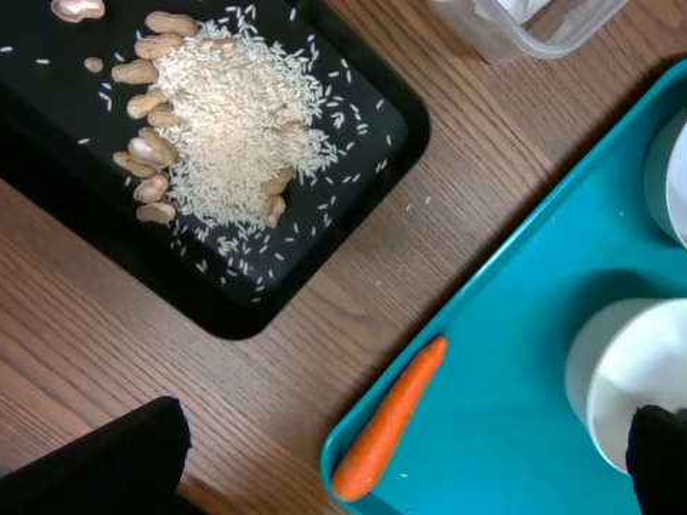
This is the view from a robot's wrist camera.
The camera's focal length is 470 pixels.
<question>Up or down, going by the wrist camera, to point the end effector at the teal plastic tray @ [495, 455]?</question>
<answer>That's a move down.</answer>
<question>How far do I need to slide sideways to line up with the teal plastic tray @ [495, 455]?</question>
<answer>From here, 0.068m to the right.</answer>
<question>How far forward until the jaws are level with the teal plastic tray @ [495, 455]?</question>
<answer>The teal plastic tray @ [495, 455] is 0.185m ahead.</answer>
